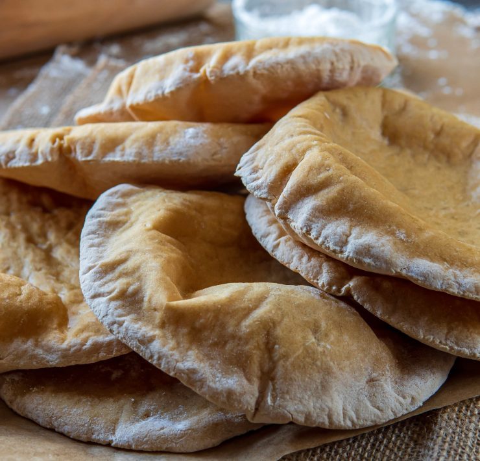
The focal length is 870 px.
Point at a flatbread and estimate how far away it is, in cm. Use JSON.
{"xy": [241, 315], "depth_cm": 35.6}
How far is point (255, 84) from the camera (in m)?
0.428
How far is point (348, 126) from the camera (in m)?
0.429
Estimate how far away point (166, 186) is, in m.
0.443
